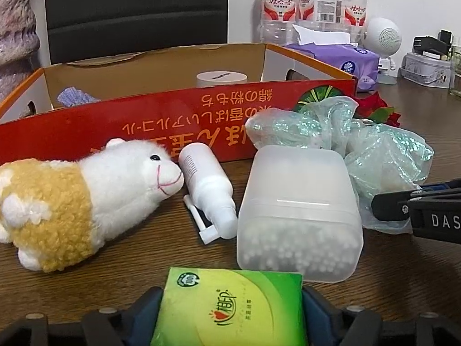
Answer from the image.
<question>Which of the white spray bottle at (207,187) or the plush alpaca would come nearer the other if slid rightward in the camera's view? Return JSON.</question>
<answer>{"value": "the plush alpaca"}</answer>
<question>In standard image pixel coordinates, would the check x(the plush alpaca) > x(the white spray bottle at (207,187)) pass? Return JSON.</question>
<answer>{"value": "no"}</answer>
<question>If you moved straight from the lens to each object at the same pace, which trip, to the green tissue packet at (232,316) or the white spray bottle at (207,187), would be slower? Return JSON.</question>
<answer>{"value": "the white spray bottle"}</answer>
